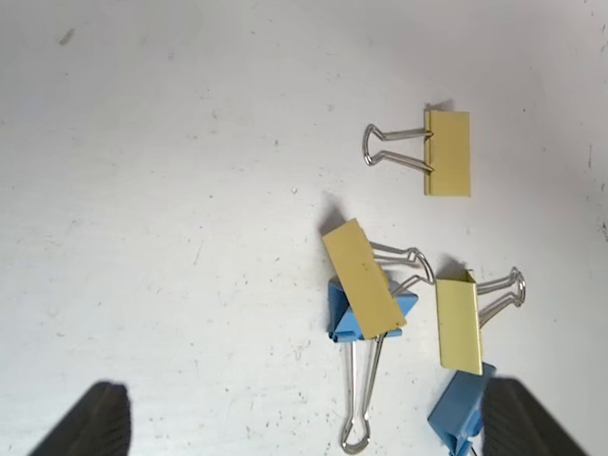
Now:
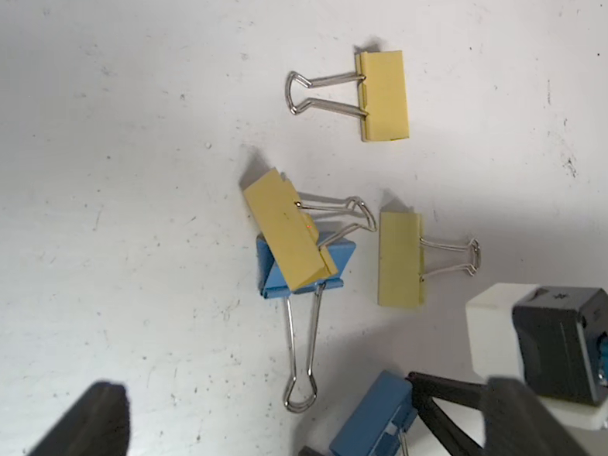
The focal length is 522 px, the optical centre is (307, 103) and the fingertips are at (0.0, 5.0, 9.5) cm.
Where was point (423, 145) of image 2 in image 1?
[476, 202]
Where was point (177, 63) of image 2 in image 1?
[274, 110]
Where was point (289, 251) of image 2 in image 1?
[365, 302]
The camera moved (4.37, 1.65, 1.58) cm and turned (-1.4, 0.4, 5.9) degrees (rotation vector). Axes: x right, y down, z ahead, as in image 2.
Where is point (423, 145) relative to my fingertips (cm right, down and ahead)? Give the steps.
Match in image 1: (476, 202)
Lens distortion: small
Without the rotation = (476, 202) rotated by (1.4, -0.4, -5.9) degrees = (480, 171)
Parallax in x = 480 - 423 = 57 px
Pixels from centre = 480 - 307 = 173 px
Depth = (focal length * move right - pixels from centre * move ahead) / parallax = (522 * 4.37 - 173 * 1.58) / 57 = (2281.14 - 273.34) / 57 = 2007.8 / 57 = 35.2 cm
Right of the camera = (x - centre x) * depth / focal length = (423 - 307) * 35.2 / 522 = 7.8 cm
Down from the camera = (y - centre y) * depth / focal length = (145 - 103) * 35.2 / 522 = 2.8 cm
Offset = (right, down, depth) - fingertips = (7.8, 2.8, 35.2) - (0.0, 5.0, 9.5) = (7.8, -2.2, 25.7) cm
Would closing now pinch that exact spot? no
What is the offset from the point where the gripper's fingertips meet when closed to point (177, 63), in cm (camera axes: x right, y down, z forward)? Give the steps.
Match in image 1: (274, 110)
Lens distortion: small
Without the rotation = (274, 110) rotated by (1.4, -0.4, -5.9) degrees = (271, 101)
Parallax in x = 271 - 177 = 94 px
Pixels from centre = 271 - 307 = -36 px
Depth = (focal length * move right - pixels from centre * move ahead) / parallax = (522 * 4.37 - (-36) * 1.58) / 94 = (2281.14 - (-56.88)) / 94 = 2338.02 / 94 = 24.9 cm
Right of the camera = (x - centre x) * depth / focal length = (177 - 307) * 24.9 / 522 = -6.2 cm
Down from the camera = (y - centre y) * depth / focal length = (63 - 103) * 24.9 / 522 = -1.9 cm
Offset = (right, down, depth) - fingertips = (-6.2, -1.9, 24.9) - (0.0, 5.0, 9.5) = (-6.2, -6.9, 15.4) cm
Would closing now pinch that exact spot? no
